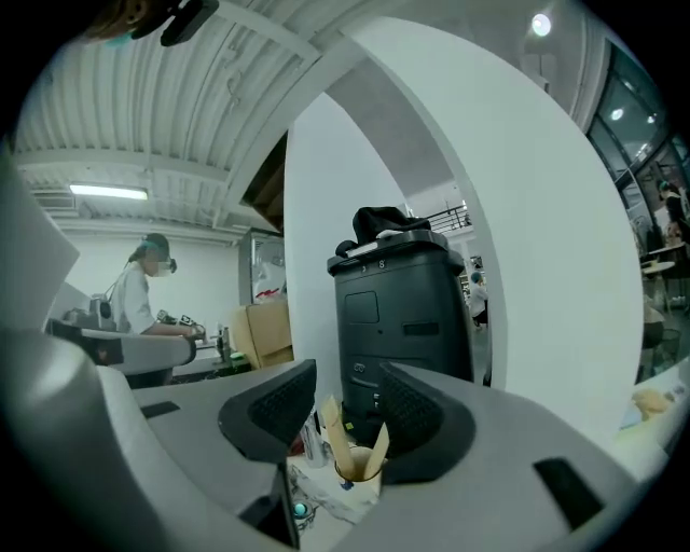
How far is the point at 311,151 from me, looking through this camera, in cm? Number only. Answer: 105.6
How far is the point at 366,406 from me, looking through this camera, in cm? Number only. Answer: 58.2
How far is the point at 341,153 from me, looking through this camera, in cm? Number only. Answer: 139.4
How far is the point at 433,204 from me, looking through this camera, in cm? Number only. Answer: 509.0
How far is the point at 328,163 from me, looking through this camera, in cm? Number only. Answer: 119.2
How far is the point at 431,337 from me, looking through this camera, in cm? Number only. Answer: 47.2
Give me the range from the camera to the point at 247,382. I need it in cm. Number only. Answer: 6.6
